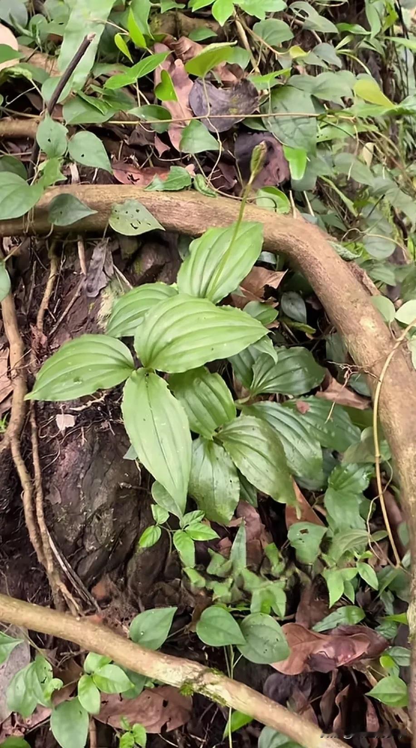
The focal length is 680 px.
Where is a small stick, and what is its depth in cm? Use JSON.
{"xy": [57, 93], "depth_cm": 60.8}
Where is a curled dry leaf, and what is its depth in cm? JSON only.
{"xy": [328, 648], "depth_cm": 58.2}
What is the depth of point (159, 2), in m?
0.726
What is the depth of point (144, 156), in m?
0.700
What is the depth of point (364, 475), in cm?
63.2
